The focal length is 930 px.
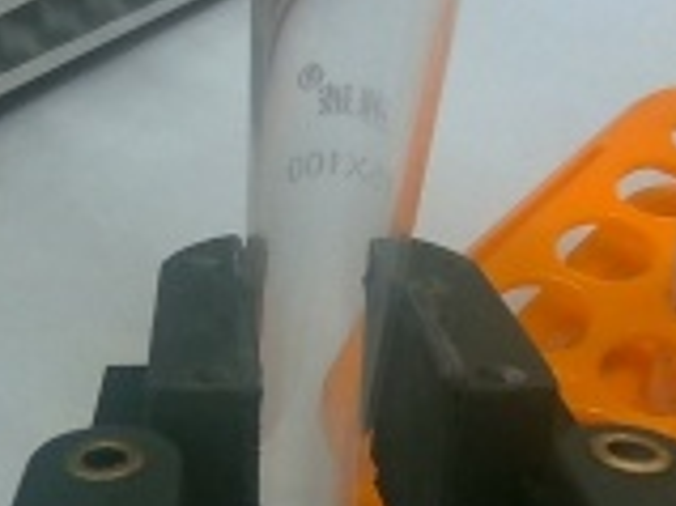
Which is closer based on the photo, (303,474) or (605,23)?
(303,474)

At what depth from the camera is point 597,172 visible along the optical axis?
200 millimetres

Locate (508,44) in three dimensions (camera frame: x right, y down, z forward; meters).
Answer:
(0.058, -0.072, 0.335)

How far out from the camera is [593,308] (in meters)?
0.171

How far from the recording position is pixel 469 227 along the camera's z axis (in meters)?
0.264

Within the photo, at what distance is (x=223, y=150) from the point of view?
0.298 meters

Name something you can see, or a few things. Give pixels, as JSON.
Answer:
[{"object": "clear glass test tube", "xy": [355, 138]}]

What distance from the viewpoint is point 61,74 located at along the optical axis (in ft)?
1.115

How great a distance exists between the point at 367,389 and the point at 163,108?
24.3 centimetres

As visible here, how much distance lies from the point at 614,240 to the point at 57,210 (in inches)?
6.61

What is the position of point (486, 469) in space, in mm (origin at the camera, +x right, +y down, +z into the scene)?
(12, 18, 78)

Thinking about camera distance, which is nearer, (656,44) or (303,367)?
(303,367)

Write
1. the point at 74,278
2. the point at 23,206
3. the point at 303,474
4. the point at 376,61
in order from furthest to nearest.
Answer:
the point at 23,206 → the point at 74,278 → the point at 303,474 → the point at 376,61

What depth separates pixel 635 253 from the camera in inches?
7.26

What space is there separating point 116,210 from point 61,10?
3.57 inches

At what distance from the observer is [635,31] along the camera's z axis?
33.5cm

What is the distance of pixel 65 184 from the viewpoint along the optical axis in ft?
0.949

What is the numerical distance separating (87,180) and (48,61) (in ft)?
0.186
